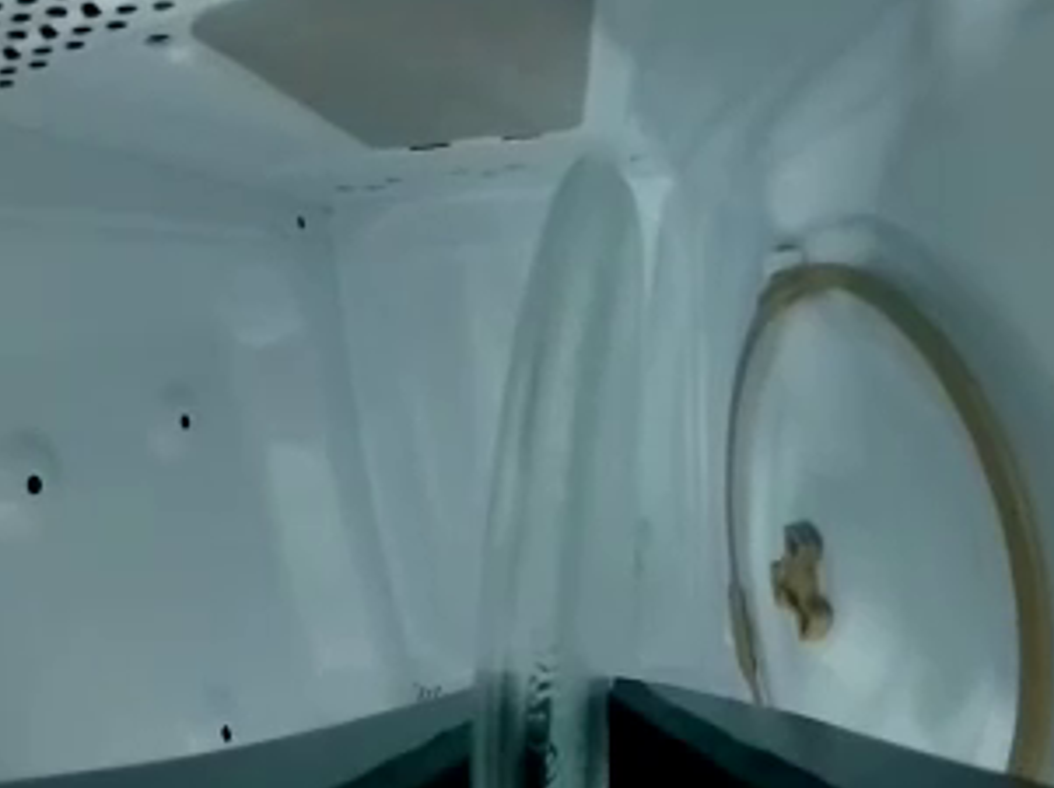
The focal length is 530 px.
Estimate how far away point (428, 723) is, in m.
0.082
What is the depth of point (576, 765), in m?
0.089
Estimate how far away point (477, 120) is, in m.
0.143
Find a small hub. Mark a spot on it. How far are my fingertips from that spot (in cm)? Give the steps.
Where the fingertips would meet: pixel (568, 674), depth ≈ 10.7 cm
Small hub: pixel (796, 579), depth ≈ 15.6 cm
Forward = object depth − fingertip depth = 15.6 − 10.7 = 4.9 cm
Right of the fingertips ≈ 6.8 cm
Down from the fingertips ≈ -0.5 cm
Straight-line distance = √(forward² + right² + down²) = √(4.9² + 6.8² + (-0.5)²) = 8.4 cm
